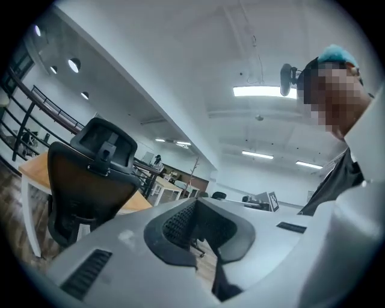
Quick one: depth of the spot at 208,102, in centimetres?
267.1 centimetres

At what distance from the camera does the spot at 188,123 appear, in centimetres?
242.9 centimetres

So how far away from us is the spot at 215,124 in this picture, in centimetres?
342.7 centimetres

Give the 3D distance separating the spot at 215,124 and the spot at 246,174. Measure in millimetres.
2929 millimetres

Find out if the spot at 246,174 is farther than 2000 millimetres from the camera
yep

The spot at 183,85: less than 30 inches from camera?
nope

